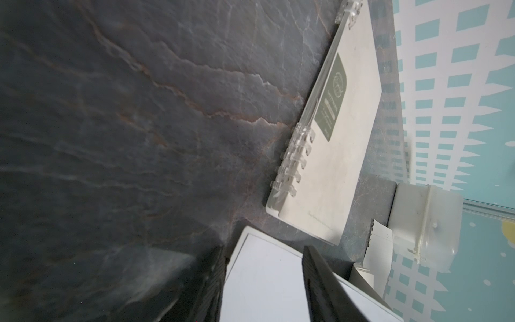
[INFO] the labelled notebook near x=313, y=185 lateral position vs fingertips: Right by 0.042 meters
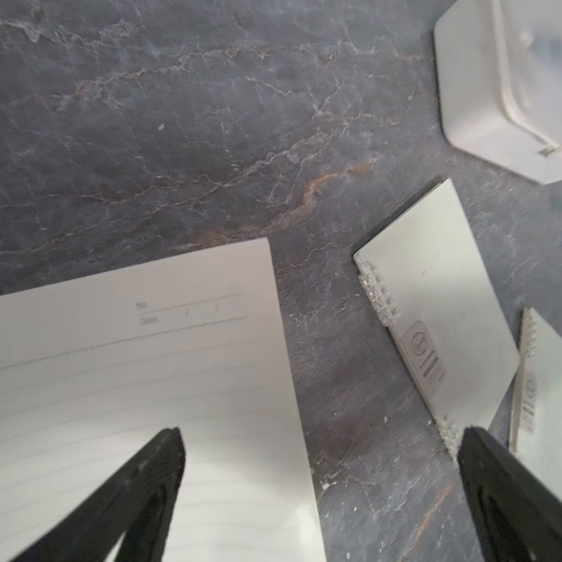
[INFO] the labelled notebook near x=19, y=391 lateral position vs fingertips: Left by 0.127 meters
